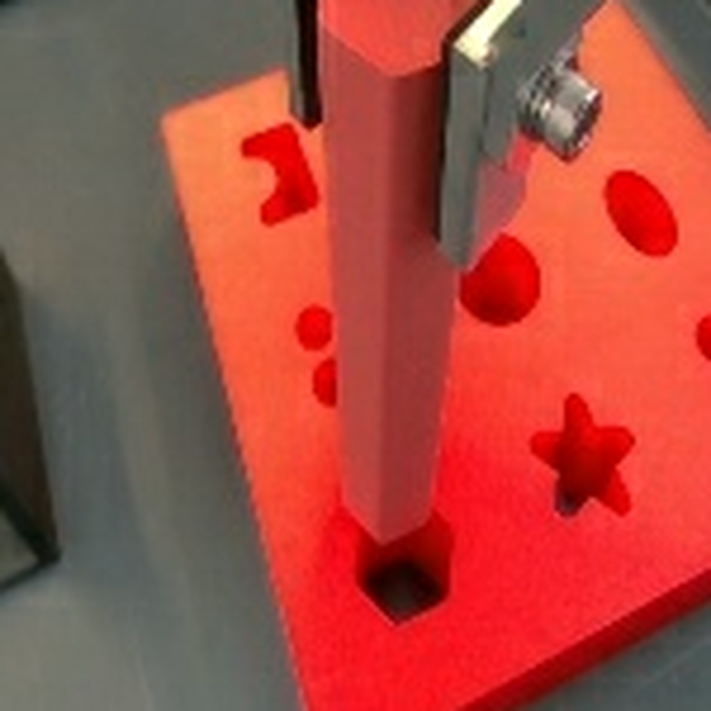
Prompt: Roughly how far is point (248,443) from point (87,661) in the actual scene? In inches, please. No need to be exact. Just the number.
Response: 4

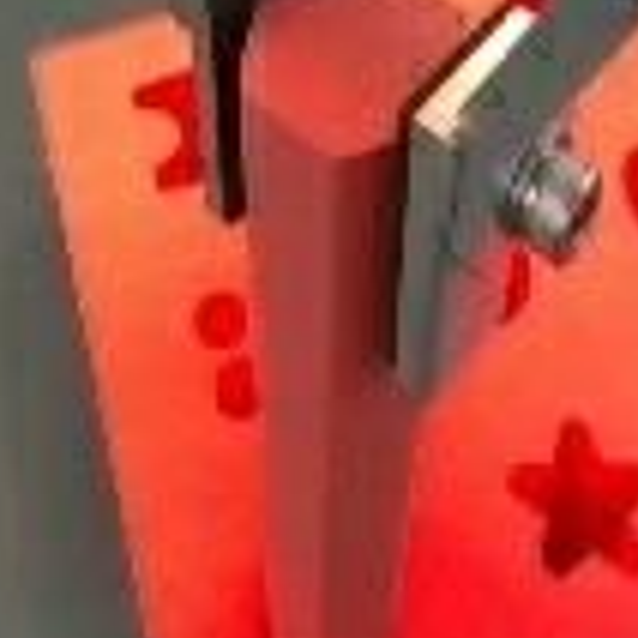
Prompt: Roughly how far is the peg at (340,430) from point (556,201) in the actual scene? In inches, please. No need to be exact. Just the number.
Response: 2

